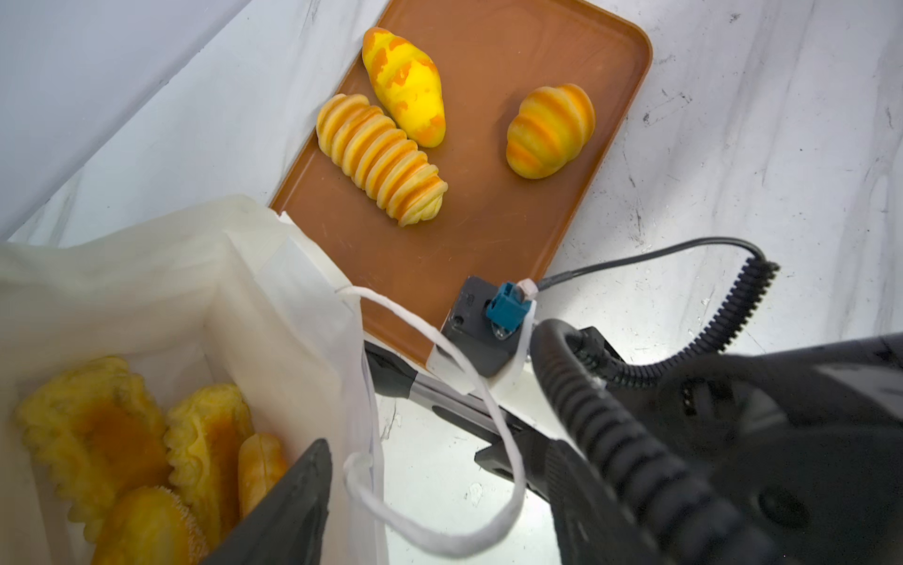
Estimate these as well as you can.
1. Looking at this photo, which side of the yellow roll @ (406, 85) holds the striped bun, right or left? Answer in JSON.
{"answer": "right"}
2. If this photo were mirrored horizontally, which would appear on the right, the yellow roll @ (406, 85) or the striped bun? Answer in JSON.
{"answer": "the yellow roll"}
3. To move the white paper bag @ (195, 273) closer to the middle of the picture, which way would it have to go, right or left? Answer in JSON.
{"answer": "right"}
4. Panning which way, left or right, would carry the white paper bag @ (195, 273) out of view before it ever reaches the centre? Answer in JSON.
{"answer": "right"}
